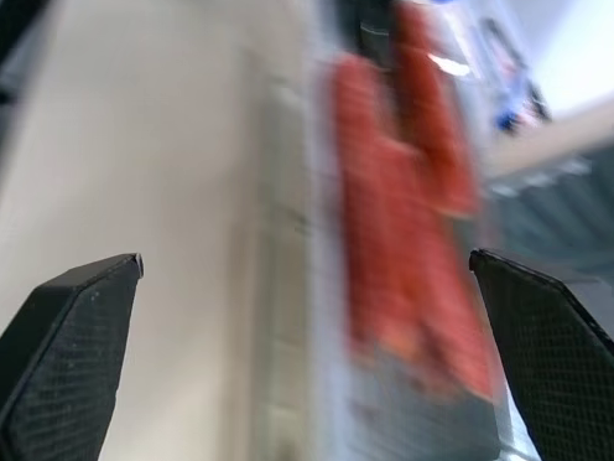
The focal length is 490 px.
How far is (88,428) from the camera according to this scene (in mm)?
73

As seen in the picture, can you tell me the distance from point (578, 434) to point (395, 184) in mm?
106

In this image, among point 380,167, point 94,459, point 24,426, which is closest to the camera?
point 24,426

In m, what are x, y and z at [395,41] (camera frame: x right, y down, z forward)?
(0.037, -0.080, 0.207)

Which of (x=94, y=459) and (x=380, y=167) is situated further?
(x=380, y=167)

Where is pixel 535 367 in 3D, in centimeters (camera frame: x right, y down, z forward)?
(3.7, 2.2, 8.1)

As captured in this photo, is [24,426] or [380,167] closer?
[24,426]

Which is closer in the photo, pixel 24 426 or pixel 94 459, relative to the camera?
pixel 24 426

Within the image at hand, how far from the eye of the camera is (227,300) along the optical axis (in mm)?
207

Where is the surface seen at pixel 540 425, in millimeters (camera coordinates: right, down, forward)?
(37, 31, 79)

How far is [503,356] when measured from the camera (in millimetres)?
92

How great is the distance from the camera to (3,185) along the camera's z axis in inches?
6.40

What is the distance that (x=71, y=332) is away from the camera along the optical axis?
68 mm

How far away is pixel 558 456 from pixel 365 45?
0.571 ft

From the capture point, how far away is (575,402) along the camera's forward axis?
70 mm

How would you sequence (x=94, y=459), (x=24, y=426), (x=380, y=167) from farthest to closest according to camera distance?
(x=380, y=167)
(x=94, y=459)
(x=24, y=426)

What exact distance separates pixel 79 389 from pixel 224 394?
0.128 meters

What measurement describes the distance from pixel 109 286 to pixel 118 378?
0.019m

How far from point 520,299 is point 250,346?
5.57 inches

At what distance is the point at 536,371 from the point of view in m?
0.080

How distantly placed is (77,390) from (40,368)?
1.1 cm

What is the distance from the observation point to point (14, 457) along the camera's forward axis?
0.179ft

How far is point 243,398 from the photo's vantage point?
197mm
